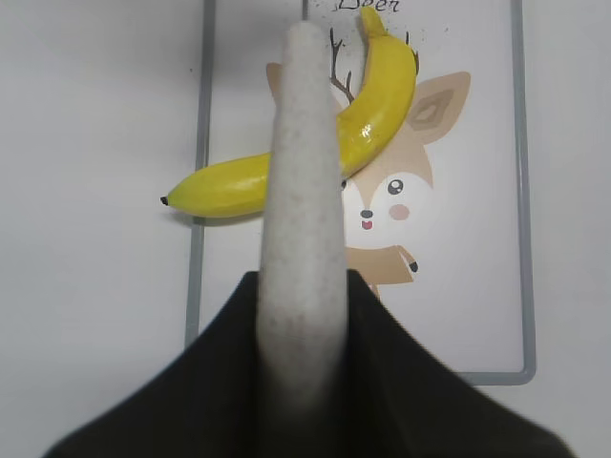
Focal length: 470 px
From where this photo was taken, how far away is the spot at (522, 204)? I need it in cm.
31.2 centimetres
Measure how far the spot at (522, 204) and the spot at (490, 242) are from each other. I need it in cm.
3.4 centimetres
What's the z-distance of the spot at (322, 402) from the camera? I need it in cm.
8.5 centimetres
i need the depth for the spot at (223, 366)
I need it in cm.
7.7 centimetres
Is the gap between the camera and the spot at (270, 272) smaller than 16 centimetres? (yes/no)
Yes
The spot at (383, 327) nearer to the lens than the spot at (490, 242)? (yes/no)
Yes
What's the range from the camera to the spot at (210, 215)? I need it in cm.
28.3 centimetres
